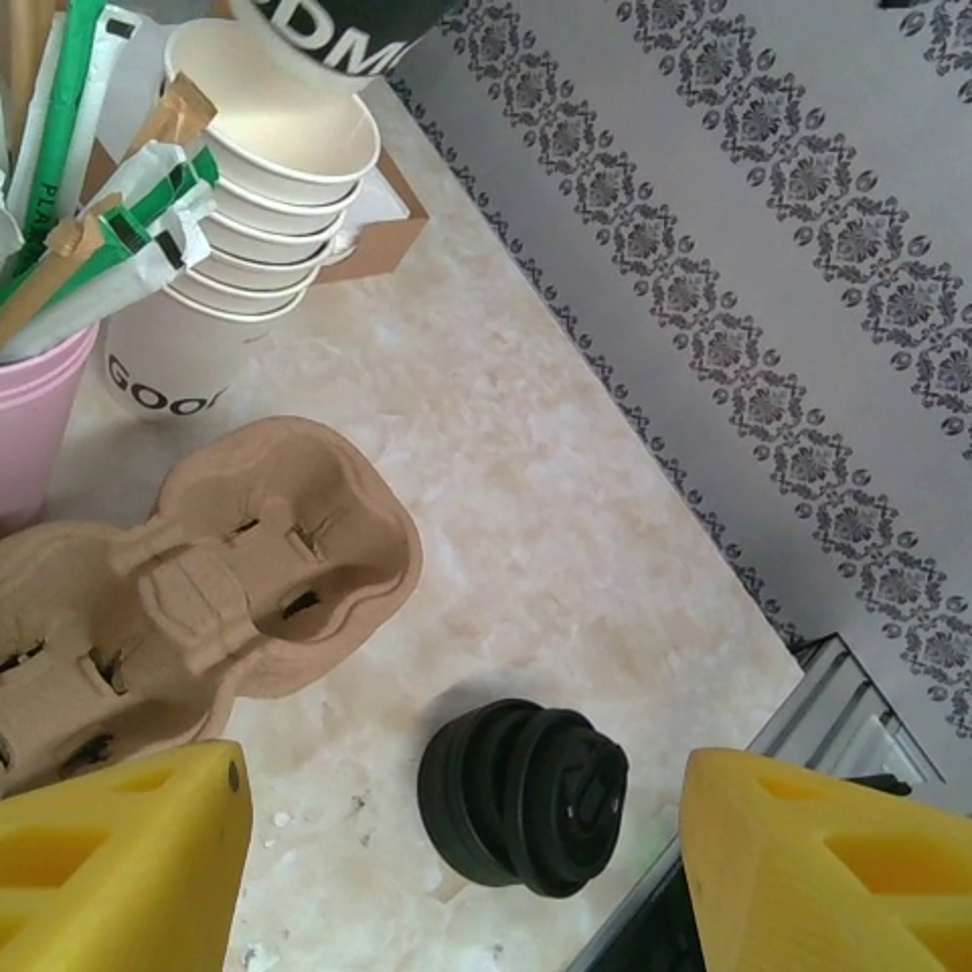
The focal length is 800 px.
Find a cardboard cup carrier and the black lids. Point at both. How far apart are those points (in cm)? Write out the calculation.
Cardboard cup carrier: pixel (150, 608), depth ~ 29.3 cm
Black lids: pixel (525, 796), depth ~ 37.3 cm
Offset in the image plane ~ 17.6 cm
Depth offset = 37.3 - 29.3 = 8.0 cm
Straight-line distance = sqrt(offset in the image plane**2 + depth offset**2) = sqrt(17.6**2 + 8.0**2) = 19.3 cm
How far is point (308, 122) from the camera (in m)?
0.332
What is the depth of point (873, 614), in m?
0.656
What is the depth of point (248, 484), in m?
0.355
